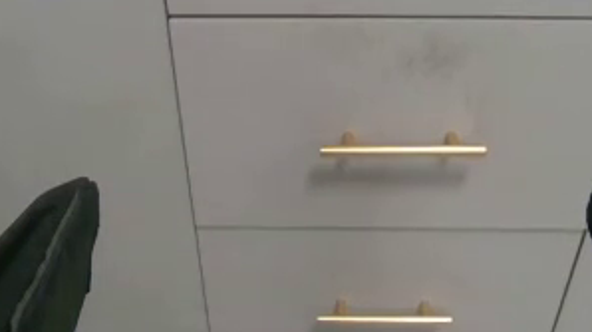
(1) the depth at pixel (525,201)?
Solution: 66.3 centimeters.
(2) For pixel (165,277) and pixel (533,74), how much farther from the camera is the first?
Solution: 14.6 centimeters.
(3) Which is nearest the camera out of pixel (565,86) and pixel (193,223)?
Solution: Pixel (565,86).
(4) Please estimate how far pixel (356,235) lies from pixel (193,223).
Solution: 17.3 centimeters.
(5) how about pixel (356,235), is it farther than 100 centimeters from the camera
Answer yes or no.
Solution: No.
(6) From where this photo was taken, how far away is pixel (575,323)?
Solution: 77.1 centimeters.
